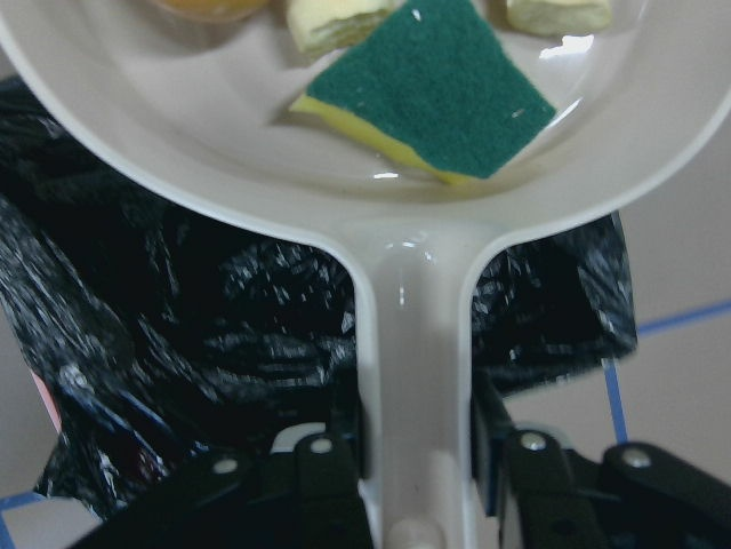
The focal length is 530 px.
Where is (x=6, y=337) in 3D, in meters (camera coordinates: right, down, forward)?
(-0.244, 0.043, 0.352)

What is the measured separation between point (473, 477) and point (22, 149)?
27.1 cm

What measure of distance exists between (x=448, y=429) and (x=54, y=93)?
125mm

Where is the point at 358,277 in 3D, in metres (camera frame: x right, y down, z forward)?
(-0.004, 0.001, 0.137)

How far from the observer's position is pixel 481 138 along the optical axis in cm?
17.9

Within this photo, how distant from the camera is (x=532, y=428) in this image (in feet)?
0.380

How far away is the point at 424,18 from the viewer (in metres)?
0.168

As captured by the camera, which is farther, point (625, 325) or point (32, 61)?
point (625, 325)

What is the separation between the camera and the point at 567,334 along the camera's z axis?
1.032ft

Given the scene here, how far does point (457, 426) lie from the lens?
0.135 metres

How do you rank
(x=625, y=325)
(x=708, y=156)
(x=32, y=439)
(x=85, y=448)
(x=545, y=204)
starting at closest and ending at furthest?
(x=545, y=204) → (x=85, y=448) → (x=625, y=325) → (x=32, y=439) → (x=708, y=156)

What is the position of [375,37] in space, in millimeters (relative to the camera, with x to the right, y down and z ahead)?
(0, -75, 168)

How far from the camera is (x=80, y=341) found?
274 millimetres

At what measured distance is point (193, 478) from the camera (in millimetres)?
98

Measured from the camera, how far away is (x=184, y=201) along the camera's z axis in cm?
13.1

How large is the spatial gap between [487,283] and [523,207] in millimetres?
189

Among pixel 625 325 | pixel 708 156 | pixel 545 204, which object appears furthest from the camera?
pixel 708 156

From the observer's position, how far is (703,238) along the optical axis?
42.2 centimetres

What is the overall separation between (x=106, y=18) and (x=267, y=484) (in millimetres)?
146

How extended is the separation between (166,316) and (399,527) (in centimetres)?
21.4

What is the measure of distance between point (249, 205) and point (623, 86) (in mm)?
133

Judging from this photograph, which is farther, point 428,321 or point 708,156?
point 708,156

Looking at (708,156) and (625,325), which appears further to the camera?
(708,156)
